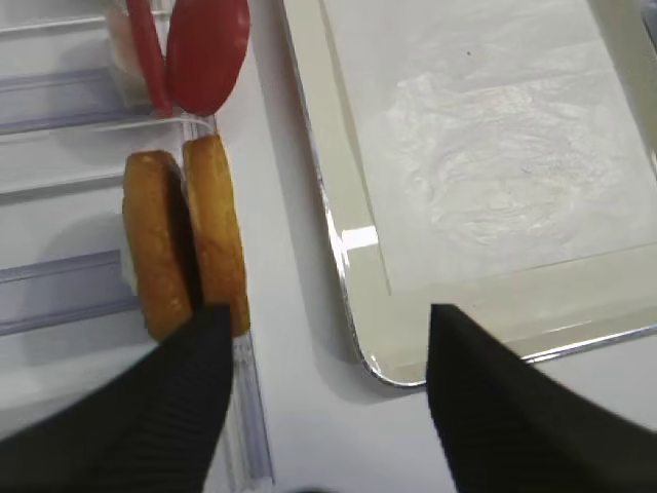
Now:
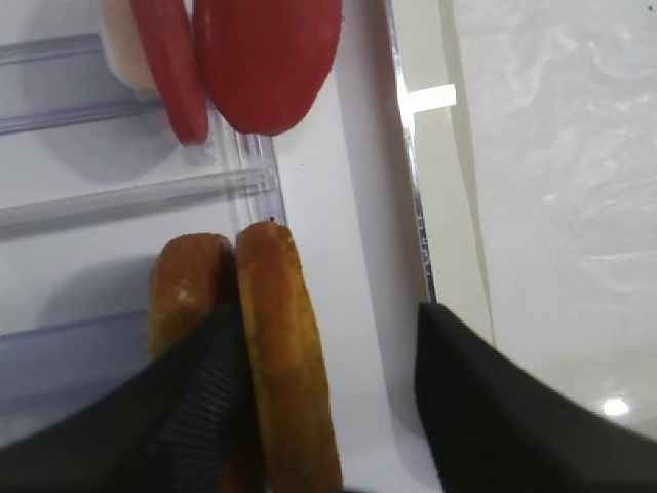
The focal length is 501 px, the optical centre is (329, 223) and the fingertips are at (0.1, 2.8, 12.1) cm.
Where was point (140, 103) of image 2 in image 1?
[126, 110]
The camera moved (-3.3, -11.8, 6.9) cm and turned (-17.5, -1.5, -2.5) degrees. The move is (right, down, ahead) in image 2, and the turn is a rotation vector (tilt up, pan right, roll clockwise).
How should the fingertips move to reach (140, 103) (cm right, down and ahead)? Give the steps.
Match in image 1: (126, 110)
Lens distortion: small
Corrected for the turn = (126, 110) rotated by (17.5, 1.5, 2.5) degrees = (125, -76)
Disparity in y = -76 - 103 = -179 px
Pixels from centre = -76 - 223 = -299 px
Depth = (focal length × move down - pixels from centre × move ahead) / disparity = (501 × (-11.8) - (-299) × 6.9) / (-179) = (-5911.8 - (-2063.1)) / (-179) = -3848.7 / (-179) = 21.5 cm
Right of the camera = (x - centre x) × depth / focal length = (140 - 329) × 21.5 / 501 = -8.1 cm
Down from the camera = (y - centre y) × depth / focal length = (103 - 223) × 21.5 / 501 = -5.1 cm
From the fingertips = (right, down, depth) - fingertips = (-8.1, -5.1, 21.5) - (0.1, 2.8, 12.1) = (-8.2, -7.9, 9.4) cm
Between the fingers? no
